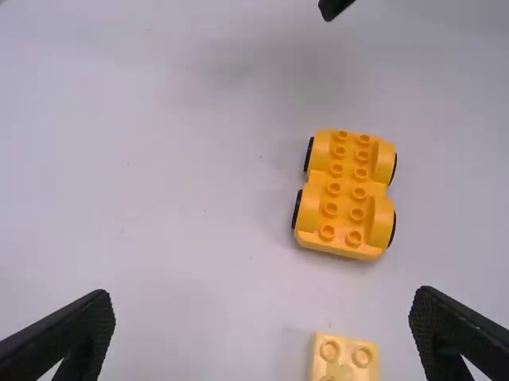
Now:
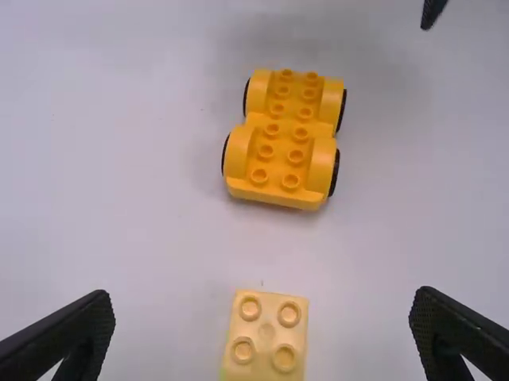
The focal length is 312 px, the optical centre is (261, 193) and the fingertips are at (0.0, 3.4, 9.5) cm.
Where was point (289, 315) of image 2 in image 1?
[361, 357]
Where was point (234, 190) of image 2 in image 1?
[304, 242]
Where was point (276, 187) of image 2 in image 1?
[342, 242]
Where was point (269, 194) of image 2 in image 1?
[335, 247]
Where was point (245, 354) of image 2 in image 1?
out of view
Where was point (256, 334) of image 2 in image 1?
[336, 373]
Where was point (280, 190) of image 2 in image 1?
[345, 244]
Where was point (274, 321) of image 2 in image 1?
[350, 361]
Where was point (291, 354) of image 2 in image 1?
out of view
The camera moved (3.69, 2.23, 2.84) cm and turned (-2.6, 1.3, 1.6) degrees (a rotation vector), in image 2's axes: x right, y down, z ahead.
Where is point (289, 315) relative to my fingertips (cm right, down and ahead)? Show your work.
Same point in image 1: (361, 357)
Lens distortion: small
With the camera's turn undone = (361, 357) rotated by (2.6, -1.3, -1.6) degrees = (355, 336)
Shift in x = 355 - 289 = 66 px
Pixels from centre = 355 - 261 = 94 px
Depth = (focal length · move right - pixels from centre · move ahead) / shift = (312 · 3.69 - 94 · 2.84) / 66 = (1151.28 - 266.96) / 66 = 884.32 / 66 = 13.4 cm
Right of the camera = (x - centre x) · depth / focal length = (289 - 261) · 13.4 / 312 = 1.2 cm
Down from the camera = (y - centre y) · depth / focal length = (315 - 193) · 13.4 / 312 = 5.2 cm
Offset = (right, down, depth) - fingertips = (1.2, 5.2, 13.4) - (0.0, 3.4, 9.5) = (1.2, 1.8, 3.9) cm
Between the fingers? no
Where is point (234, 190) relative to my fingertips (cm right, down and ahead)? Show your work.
Same point in image 1: (304, 242)
Lens distortion: small
With the camera's turn undone = (304, 242) rotated by (2.6, -1.3, -1.6) degrees = (298, 226)
Shift in x = 298 - 234 = 64 px
Pixels from centre = 298 - 261 = 37 px
Depth = (focal length · move right - pixels from centre · move ahead) / shift = (312 · 3.69 - 37 · 2.84) / 64 = (1151.28 - 105.08) / 64 = 1046.2 / 64 = 16.3 cm
Right of the camera = (x - centre x) · depth / focal length = (234 - 261) · 16.3 / 312 = -1.4 cm
Down from the camera = (y - centre y) · depth / focal length = (190 - 193) · 16.3 / 312 = -0.2 cm
Offset = (right, down, depth) - fingertips = (-1.4, -0.2, 16.3) - (0.0, 3.4, 9.5) = (-1.4, -3.6, 6.8) cm
Between the fingers? no
